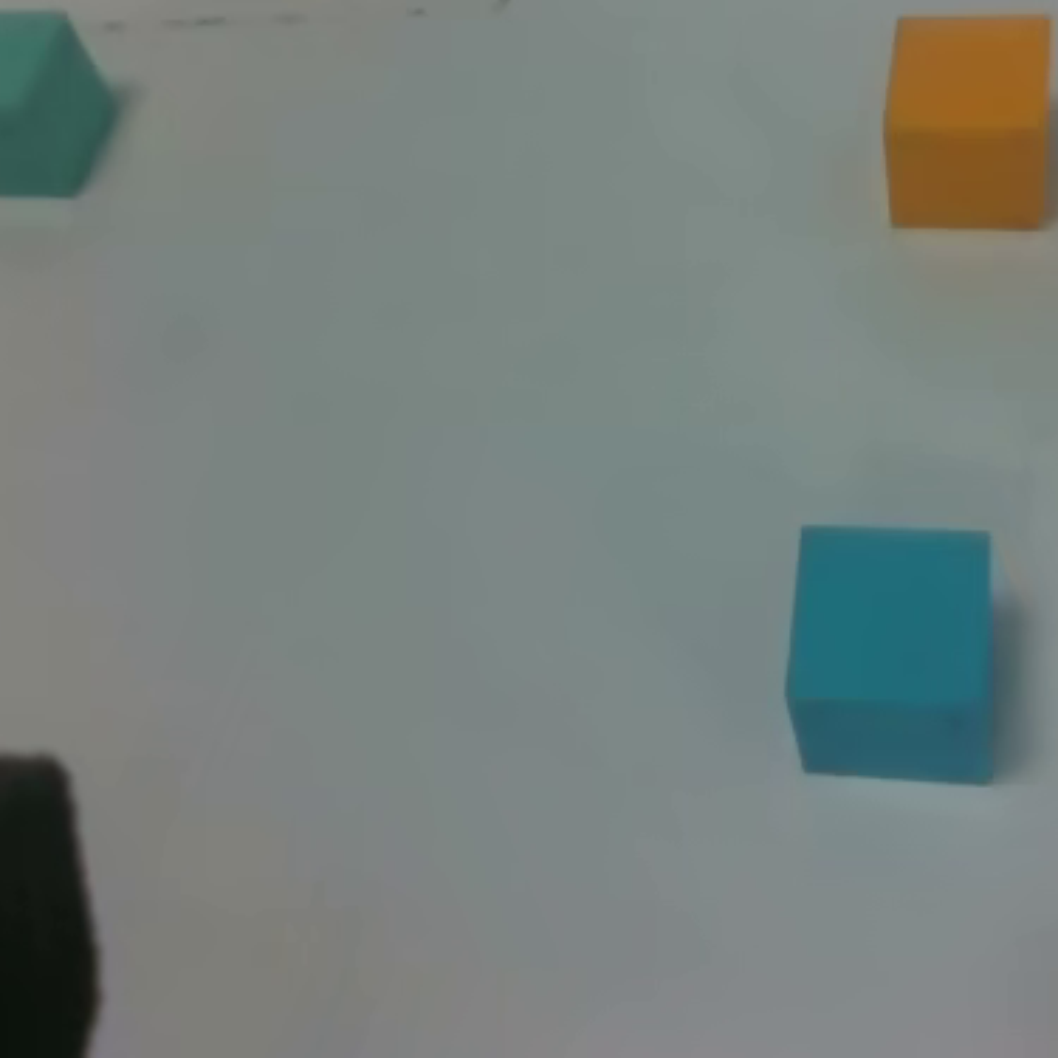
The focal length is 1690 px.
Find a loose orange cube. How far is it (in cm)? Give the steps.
Pixel: (969, 122)
Opposite edges: (967, 15), (967, 227)
Span in pixels = 227 - 15 = 212 px
Actual span ≈ 5.6 cm
Depth = focal length * actual span / span in pixels = 1690 * 5.6 / 212 = 44.6 cm
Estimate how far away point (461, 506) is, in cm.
44.3
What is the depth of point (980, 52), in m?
0.45
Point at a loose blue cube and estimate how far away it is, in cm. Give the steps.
Pixel: (892, 653)
Opposite edges: (889, 777), (898, 529)
Span in pixels = sqrt((898 - 889)^2 + (777 - 529)^2) = 248 px
Actual span ≈ 5.4 cm
Depth = focal length * actual span / span in pixels = 1690 * 5.4 / 248 = 36.8 cm
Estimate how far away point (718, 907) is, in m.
0.37
